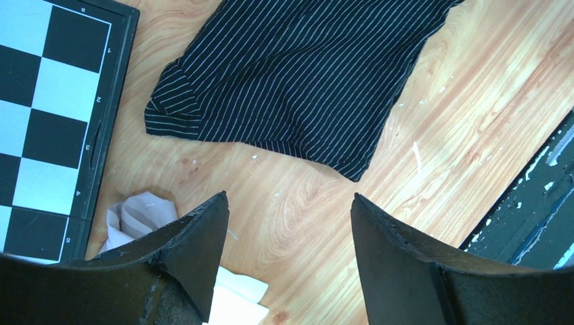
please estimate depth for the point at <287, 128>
about 0.248 meters
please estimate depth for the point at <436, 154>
about 0.295 meters
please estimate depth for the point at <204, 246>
about 0.106 meters
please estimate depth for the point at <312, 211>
about 0.277 meters
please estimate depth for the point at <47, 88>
about 0.198 meters
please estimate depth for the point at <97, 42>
about 0.201 meters
